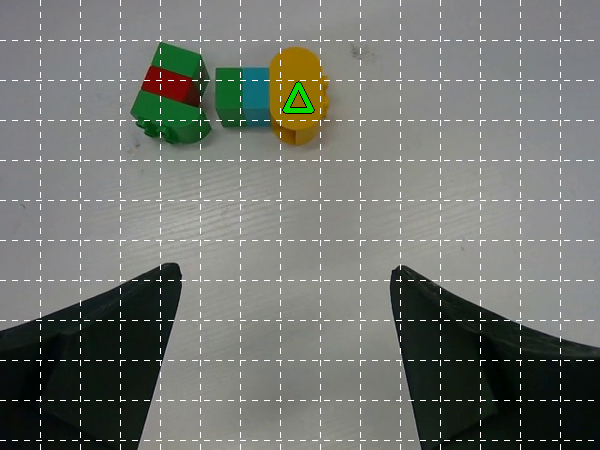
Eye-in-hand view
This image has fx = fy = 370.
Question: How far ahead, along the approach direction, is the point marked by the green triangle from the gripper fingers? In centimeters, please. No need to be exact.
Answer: 15 cm

